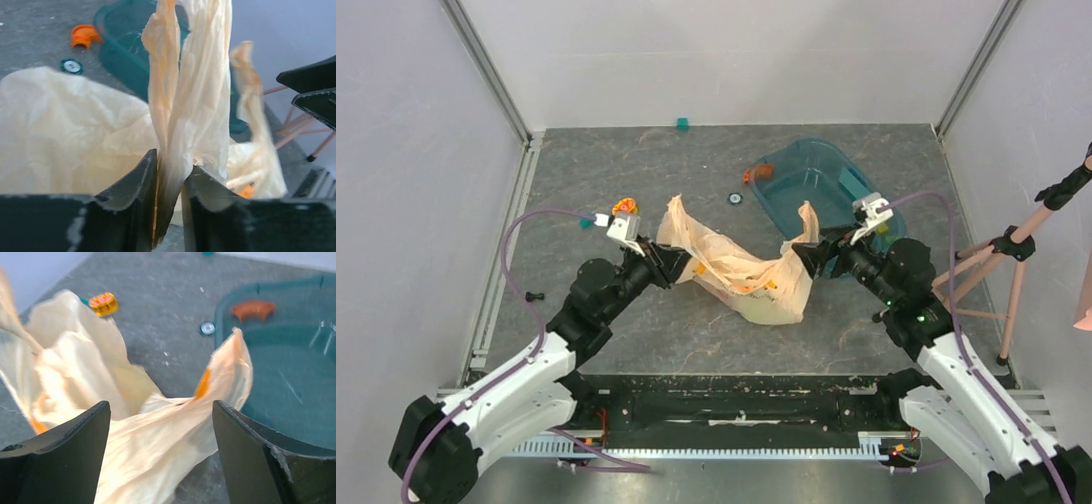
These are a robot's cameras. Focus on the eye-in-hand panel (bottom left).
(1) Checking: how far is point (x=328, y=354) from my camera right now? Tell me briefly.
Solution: Around 38.7 centimetres.
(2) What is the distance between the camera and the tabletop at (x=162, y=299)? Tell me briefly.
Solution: About 55.8 centimetres.
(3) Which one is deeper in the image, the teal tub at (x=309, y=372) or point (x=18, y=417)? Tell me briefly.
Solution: Point (x=18, y=417) is further away.
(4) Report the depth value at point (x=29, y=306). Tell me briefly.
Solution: 74.7 centimetres from the camera.
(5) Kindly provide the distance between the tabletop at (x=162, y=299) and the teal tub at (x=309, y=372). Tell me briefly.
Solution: About 35.8 centimetres.
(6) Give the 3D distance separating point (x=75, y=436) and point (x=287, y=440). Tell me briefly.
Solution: Around 8.0 centimetres, point to point.
